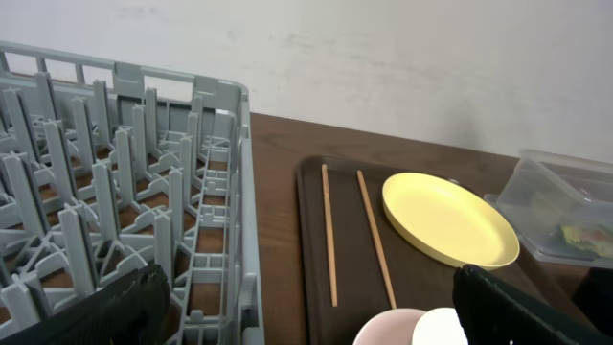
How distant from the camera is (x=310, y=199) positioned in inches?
15.89

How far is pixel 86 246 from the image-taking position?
20.2cm

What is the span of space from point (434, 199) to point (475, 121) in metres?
0.30

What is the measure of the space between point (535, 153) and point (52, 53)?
65.8cm

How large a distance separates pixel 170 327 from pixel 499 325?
224 mm

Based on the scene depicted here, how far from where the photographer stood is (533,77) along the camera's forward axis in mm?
625

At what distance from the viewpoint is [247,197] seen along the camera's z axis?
0.703 ft

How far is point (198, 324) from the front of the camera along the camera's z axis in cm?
22.5

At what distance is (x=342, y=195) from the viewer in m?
0.42

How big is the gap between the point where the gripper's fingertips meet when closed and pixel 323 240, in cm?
25.5

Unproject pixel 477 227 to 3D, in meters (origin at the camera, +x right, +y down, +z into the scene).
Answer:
(0.235, 0.076, 0.432)

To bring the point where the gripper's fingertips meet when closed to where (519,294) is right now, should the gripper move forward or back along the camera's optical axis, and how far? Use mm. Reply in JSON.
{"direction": "back", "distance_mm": 23}

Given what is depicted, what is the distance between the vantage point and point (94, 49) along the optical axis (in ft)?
1.67

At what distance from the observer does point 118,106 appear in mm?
399

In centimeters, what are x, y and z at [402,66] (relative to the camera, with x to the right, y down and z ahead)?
(17.6, -20.1, 58.4)

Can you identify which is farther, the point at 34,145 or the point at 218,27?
the point at 218,27

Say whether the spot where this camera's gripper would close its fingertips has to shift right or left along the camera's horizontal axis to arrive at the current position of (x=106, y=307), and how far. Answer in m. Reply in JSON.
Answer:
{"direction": "left", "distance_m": 0.044}

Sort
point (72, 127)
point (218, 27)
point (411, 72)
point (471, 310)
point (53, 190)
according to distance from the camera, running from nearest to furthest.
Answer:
point (471, 310) < point (53, 190) < point (72, 127) < point (218, 27) < point (411, 72)

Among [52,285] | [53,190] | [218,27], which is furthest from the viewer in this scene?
[218,27]

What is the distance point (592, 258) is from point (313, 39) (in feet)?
1.76

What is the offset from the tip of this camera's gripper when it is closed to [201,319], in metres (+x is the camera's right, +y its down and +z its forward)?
(-0.077, 0.073, 0.131)

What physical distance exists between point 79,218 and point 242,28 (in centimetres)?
42.7

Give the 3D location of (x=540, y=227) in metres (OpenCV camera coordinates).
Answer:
(0.315, 0.074, 0.418)

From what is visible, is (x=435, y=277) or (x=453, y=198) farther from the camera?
(x=453, y=198)

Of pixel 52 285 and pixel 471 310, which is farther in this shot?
pixel 52 285

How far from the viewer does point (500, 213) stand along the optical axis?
47.0 cm

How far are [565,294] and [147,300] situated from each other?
1.444 feet
